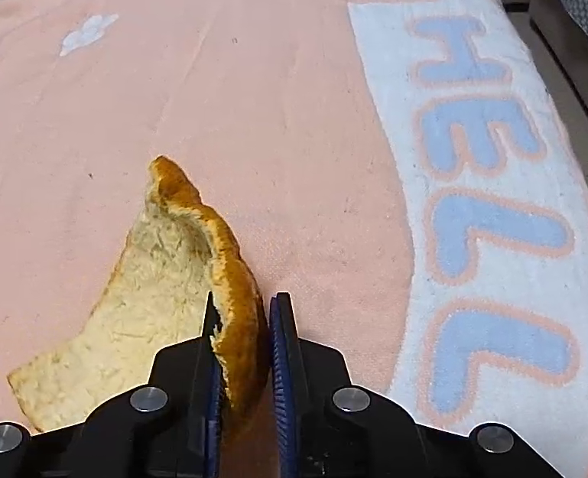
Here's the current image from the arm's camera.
Which of these is closer to the viewer: pixel x=440, y=13 or pixel x=528, y=310? Pixel x=528, y=310
Is pixel x=216, y=355 less than 2 inches from the camera? No
Report the depth value at pixel x=497, y=382. 5.3 inches
Depth reading at pixel x=87, y=134? 8.6 inches
Find the depth of pixel x=530, y=317. 5.6 inches
Tell me how far it is between pixel x=440, y=13 and pixel x=528, y=310. 6.9 inches
How far away from the viewer does pixel x=400, y=79 sit? 8.2 inches
what is distance between pixel x=530, y=317 and pixel x=216, y=355 4.2 inches
